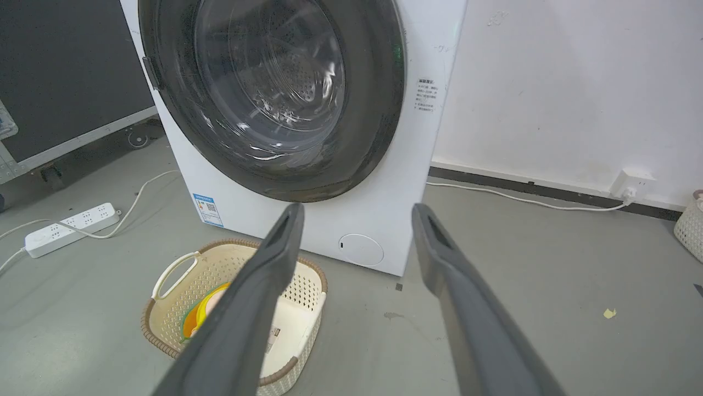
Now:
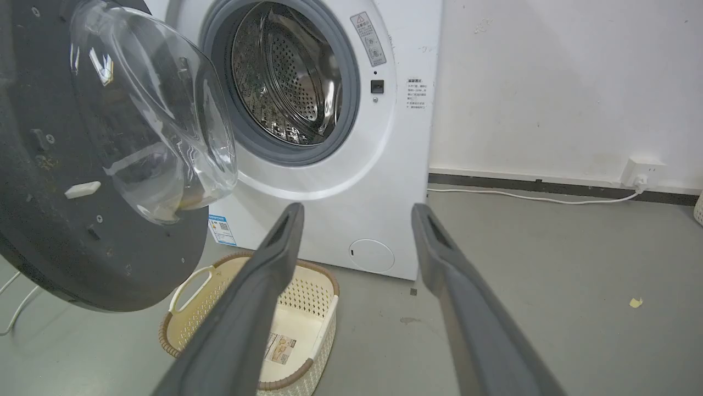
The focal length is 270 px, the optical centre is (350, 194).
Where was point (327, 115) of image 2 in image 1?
[324, 97]
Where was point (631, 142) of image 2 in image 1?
[627, 154]
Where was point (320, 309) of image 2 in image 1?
[306, 300]
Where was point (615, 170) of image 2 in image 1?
[607, 179]
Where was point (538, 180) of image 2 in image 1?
[530, 182]
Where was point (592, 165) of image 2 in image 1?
[585, 172]
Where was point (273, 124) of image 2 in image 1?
[266, 102]
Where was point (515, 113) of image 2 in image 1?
[518, 113]
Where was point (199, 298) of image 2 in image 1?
[183, 285]
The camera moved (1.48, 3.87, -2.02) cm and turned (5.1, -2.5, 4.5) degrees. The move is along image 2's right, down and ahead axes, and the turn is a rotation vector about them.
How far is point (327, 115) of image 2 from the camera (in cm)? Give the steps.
In image 1: (324, 97)
Lens distortion: small
Without the rotation = (324, 97) rotated by (-5.1, 2.5, -4.5) degrees = (330, 125)
Shift in y = 125 - 115 = 10 px
Pixels from centre = 125 - 194 = -69 px
Depth = (focal length * move down - pixels from centre * move ahead) / shift = (270 * 3.87 - (-69) * (-2.02)) / 10 = (1044.9 - 139.38) / 10 = 905.52 / 10 = 90.6 cm
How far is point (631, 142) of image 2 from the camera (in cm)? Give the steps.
In image 1: (627, 154)
Lens distortion: too large to triangulate
Depth by eye ≈ 82.5 cm
